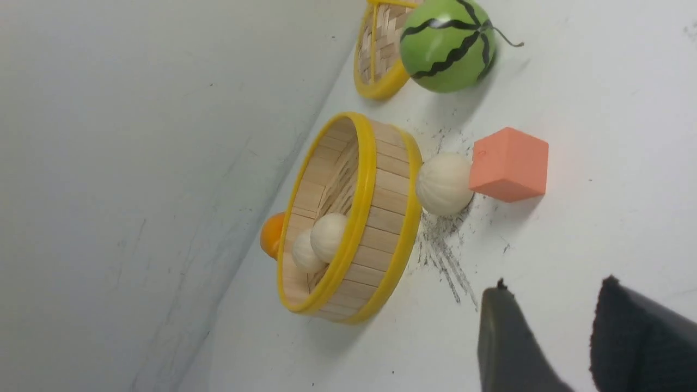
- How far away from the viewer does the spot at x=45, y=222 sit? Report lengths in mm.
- The spot at x=45, y=222 sits about 955 mm away.
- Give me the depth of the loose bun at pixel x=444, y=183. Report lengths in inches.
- Around 14.6 in.
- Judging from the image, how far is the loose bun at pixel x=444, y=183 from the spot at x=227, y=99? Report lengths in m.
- Around 0.558 m.
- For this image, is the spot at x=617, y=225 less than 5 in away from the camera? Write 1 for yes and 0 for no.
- 0
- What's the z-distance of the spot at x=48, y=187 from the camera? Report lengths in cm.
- It's 89.9 cm away.
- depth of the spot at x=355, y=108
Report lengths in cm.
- Around 69.3 cm.
